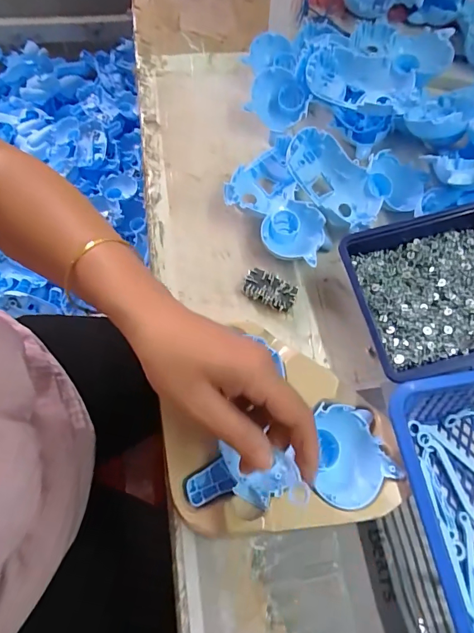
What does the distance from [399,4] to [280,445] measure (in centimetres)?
60.1

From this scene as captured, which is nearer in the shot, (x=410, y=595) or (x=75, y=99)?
(x=410, y=595)

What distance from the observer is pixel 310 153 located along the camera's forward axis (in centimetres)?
44.3

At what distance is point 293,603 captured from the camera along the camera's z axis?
32.6 cm

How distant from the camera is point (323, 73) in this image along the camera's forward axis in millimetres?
471

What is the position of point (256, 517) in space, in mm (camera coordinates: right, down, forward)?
(14, 138, 295)

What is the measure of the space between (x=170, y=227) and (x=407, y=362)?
27.7 cm

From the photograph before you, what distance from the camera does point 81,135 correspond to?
2.958 feet

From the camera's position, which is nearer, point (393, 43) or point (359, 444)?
point (359, 444)

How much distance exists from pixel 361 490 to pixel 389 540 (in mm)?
68

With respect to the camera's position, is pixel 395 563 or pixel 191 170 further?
pixel 191 170

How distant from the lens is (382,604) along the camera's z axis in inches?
12.83

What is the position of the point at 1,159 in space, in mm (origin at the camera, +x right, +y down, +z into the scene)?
(-185, -125, 322)

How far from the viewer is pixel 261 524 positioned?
29.4 centimetres

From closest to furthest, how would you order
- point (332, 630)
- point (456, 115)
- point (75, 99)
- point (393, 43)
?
1. point (332, 630)
2. point (456, 115)
3. point (393, 43)
4. point (75, 99)

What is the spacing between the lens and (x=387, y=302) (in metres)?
0.383

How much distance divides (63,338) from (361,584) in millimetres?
420

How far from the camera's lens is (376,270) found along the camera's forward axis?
393 mm

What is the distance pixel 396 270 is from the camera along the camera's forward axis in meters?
0.398

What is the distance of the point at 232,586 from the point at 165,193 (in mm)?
381

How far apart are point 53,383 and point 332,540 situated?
0.301m

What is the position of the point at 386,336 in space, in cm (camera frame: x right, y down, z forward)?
(13.7, 1.6, 37.7)

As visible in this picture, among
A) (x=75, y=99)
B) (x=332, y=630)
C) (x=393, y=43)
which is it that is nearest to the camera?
(x=332, y=630)
